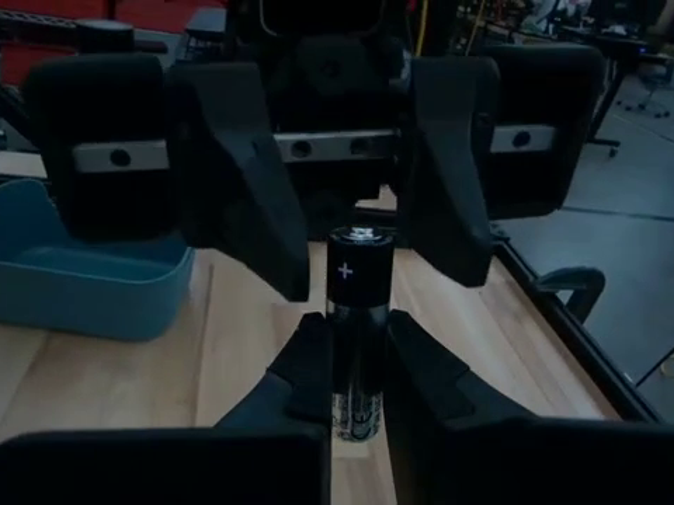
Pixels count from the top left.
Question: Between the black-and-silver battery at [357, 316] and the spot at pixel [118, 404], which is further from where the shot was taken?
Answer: The spot at pixel [118, 404] is further.

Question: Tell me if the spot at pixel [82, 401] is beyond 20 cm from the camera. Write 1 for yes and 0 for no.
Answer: 1

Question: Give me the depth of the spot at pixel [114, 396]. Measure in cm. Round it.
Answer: About 35 cm from the camera.

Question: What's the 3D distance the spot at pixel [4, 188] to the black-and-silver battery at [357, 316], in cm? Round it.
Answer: Around 46 cm.

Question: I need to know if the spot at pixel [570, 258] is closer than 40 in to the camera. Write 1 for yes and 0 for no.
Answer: 0

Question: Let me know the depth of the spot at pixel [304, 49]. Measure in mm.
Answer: 157 mm from the camera.

